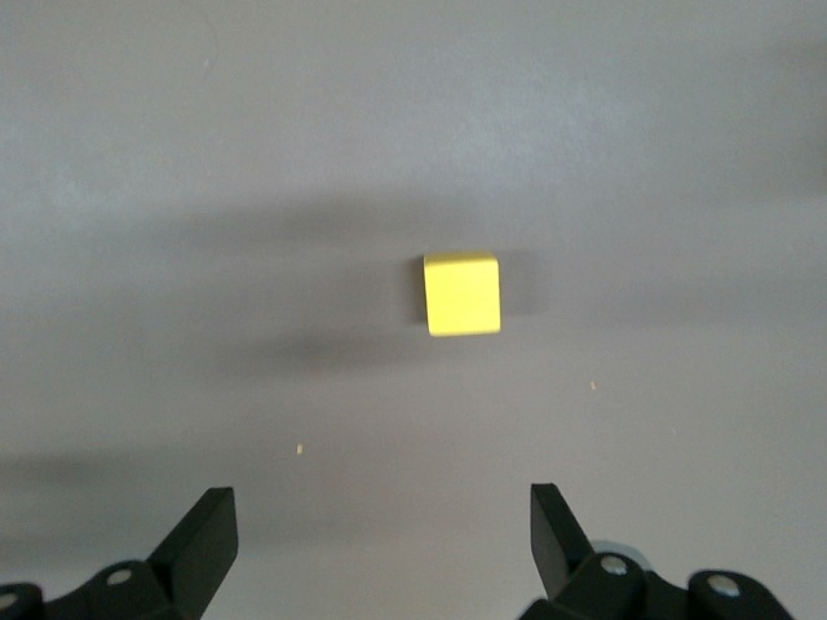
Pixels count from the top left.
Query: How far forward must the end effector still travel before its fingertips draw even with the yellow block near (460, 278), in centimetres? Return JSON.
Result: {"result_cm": 17.0}
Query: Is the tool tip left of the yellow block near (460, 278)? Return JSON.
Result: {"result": true}
